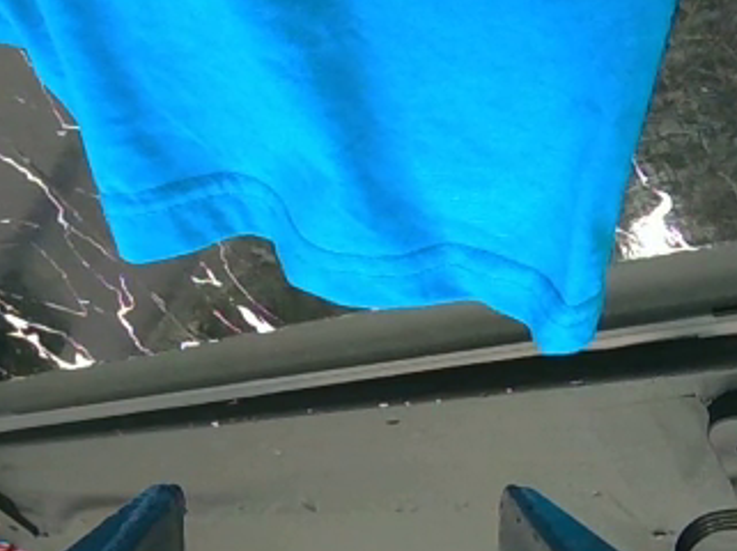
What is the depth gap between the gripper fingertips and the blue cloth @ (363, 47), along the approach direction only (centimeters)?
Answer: 10.3 cm.
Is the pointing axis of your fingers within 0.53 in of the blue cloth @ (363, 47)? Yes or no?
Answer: No.
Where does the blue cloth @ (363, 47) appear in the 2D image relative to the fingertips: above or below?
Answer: Above.
